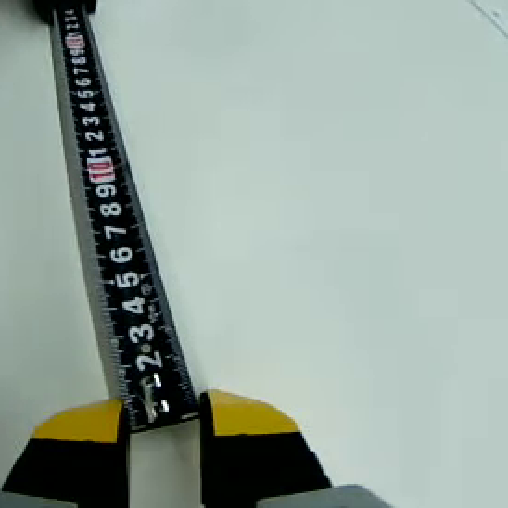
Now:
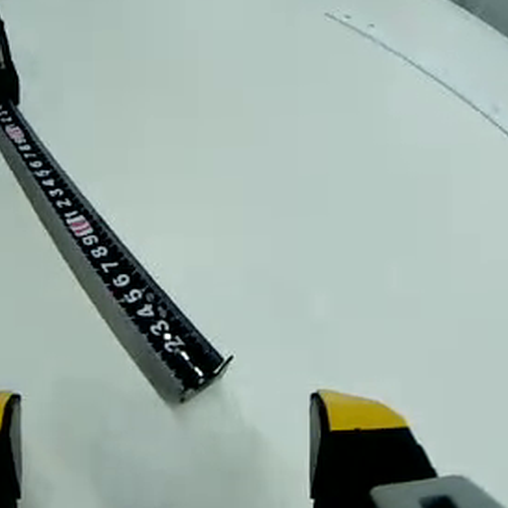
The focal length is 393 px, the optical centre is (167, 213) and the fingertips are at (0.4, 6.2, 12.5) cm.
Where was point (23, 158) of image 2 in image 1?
[70, 73]
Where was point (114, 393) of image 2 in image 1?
[68, 366]
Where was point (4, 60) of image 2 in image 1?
out of view
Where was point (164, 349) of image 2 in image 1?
[133, 363]
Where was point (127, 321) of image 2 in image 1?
[104, 311]
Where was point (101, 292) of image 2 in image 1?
[91, 261]
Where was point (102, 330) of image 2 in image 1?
[80, 304]
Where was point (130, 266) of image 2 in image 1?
[139, 240]
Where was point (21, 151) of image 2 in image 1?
[72, 64]
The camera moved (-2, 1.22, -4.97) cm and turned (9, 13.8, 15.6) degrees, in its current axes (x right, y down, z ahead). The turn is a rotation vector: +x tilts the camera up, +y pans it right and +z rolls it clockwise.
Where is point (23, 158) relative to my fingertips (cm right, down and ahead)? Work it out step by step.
Match in image 1: (70, 73)
Lens distortion: large, but it has little effect on this depth
Corrected for the turn = (70, 73) rotated by (-9, -13.8, -15.6) degrees = (-61, 174)
Parallax in x = -61 − 23 = -84 px
Pixels from centre = -61 − 167 = -228 px
Depth = (focal length × move right − pixels from centre × move ahead) / parallax = (393 × (-2) − (-228) × (-4.97)) / (-84) = (-786 − 1133.16) / (-84) = -1919.16 / (-84) = 22.8 cm
Right of the camera ≈ -8.9 cm
Down from the camera ≈ -3.4 cm
Offset = (right, down, depth) − fingertips = (-8.9, -3.4, 22.8) − (0.4, 6.2, 12.5) = (-9.3, -9.6, 10.3) cm
Would the fingertips close on that exact spot? no
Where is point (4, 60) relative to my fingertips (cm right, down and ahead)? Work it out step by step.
Match in image 1: out of view, so can't triangulate
Estimated depth ≈ 25.7 cm
Right of the camera ≈ -12.0 cm
Down from the camera ≈ -11.4 cm
Offset = (right, down, depth) − fingertips = (-12.0, -11.4, 25.7) − (0.4, 6.2, 12.5) = (-12.4, -17.6, 13.2) cm
Would the fingertips close on that exact spot? no
